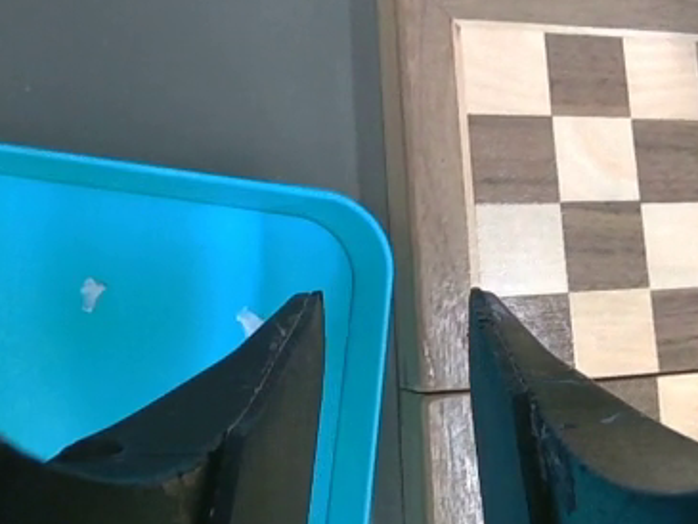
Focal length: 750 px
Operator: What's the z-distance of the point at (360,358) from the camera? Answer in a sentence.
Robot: From the viewpoint of this photo, the point at (360,358) is 22.2 cm away.
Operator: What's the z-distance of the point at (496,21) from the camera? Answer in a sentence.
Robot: From the viewpoint of this photo, the point at (496,21) is 24.6 cm away.
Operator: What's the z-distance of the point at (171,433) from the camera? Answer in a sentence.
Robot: From the viewpoint of this photo, the point at (171,433) is 8.2 cm away.
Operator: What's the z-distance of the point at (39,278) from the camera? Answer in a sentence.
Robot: From the viewpoint of this photo, the point at (39,278) is 23.2 cm away.
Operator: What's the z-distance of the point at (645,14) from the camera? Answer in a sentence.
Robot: From the viewpoint of this photo, the point at (645,14) is 25.8 cm away.
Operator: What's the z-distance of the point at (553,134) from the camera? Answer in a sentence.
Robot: From the viewpoint of this photo, the point at (553,134) is 24.6 cm away.
